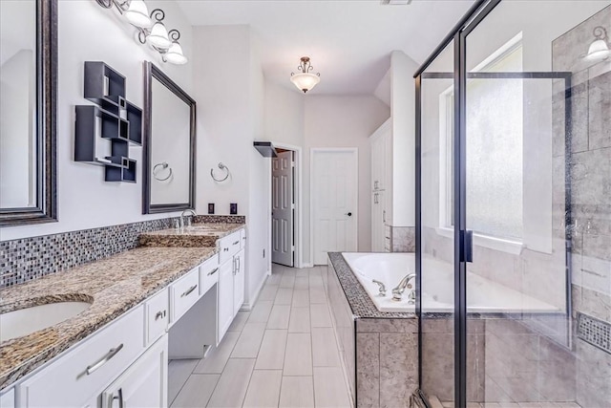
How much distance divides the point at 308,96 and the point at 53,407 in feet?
16.0

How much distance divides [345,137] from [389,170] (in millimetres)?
1428

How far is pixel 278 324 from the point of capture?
2.71m

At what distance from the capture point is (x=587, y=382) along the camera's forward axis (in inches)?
51.8

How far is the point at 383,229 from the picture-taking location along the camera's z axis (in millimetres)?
4113

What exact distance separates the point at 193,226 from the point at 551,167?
2.57 m

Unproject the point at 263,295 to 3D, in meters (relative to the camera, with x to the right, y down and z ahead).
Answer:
(-0.48, 1.07, 3.50)

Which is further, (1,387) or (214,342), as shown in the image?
(214,342)

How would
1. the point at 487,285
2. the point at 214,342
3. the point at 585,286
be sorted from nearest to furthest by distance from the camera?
1. the point at 585,286
2. the point at 487,285
3. the point at 214,342

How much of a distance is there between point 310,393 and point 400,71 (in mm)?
3417

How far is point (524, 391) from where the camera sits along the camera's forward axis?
1.49 meters

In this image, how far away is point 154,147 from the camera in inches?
89.4

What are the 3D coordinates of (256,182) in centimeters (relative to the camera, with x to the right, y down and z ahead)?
(-57, -26, 351)

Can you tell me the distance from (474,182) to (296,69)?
320 cm

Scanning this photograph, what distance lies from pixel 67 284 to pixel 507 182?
204 centimetres

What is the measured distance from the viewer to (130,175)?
1909mm

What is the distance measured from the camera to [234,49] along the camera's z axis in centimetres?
306

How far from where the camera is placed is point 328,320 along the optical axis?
279 cm

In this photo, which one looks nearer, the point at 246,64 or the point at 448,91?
the point at 448,91

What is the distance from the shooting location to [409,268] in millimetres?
3152

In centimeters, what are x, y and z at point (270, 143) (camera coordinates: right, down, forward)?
(-38, -65, 327)

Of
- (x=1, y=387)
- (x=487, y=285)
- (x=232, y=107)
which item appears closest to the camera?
(x=1, y=387)

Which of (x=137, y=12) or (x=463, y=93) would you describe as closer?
(x=463, y=93)
